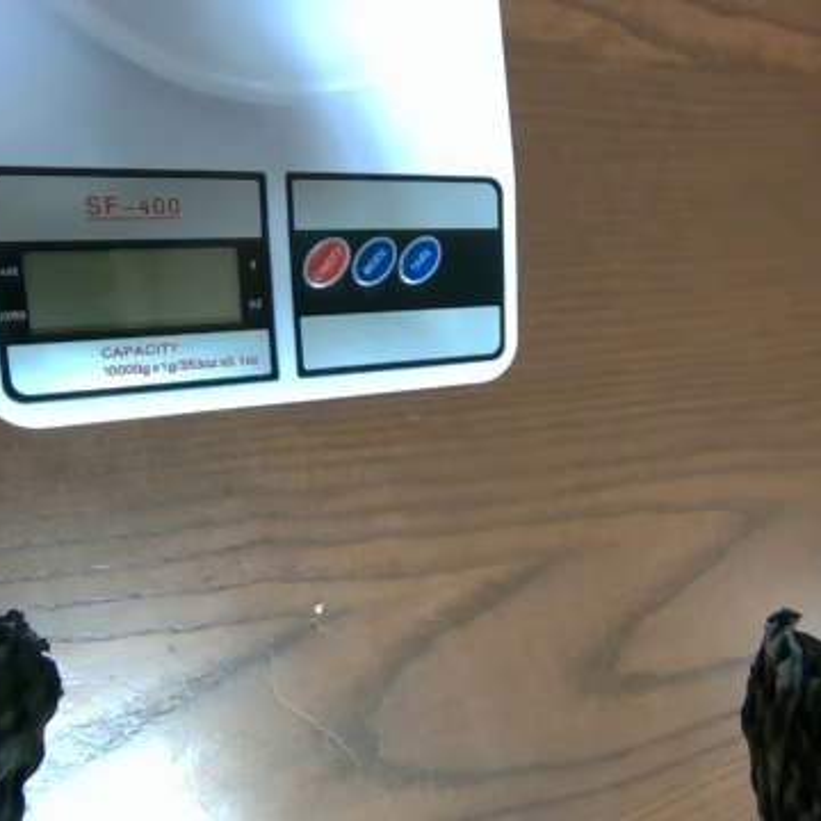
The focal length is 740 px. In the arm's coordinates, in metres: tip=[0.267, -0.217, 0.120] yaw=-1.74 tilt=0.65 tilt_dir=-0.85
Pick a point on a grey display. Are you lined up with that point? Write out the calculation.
Grey display: pixel (131, 288)
Spot straight below the gripper: (208, 543)
Gap right in the image: about -0.024 m
Gap up in the image: about 0.068 m
Image right, in the arm's axes = (cos(yaw), sin(yaw)) = (cos(-1.74), sin(-1.74)) = (-0.168, -0.986)
Image up, in the arm's axes = (-sin(yaw), cos(yaw)) = (0.986, -0.168)
Move = gap right * image right + gap up * image up = -0.024 * (-0.168, -0.986) + 0.068 * (0.986, -0.168) = (0.071, 0.012) m
Goal = tip + move = (0.267, -0.217) + (0.071, 0.012) = (0.338, -0.205) m
Distance to move = sqrt(0.071^2 + 0.012^2) = 0.072 m
Lined up (within 0.02 m)? 0.072 >= 0.02, so no
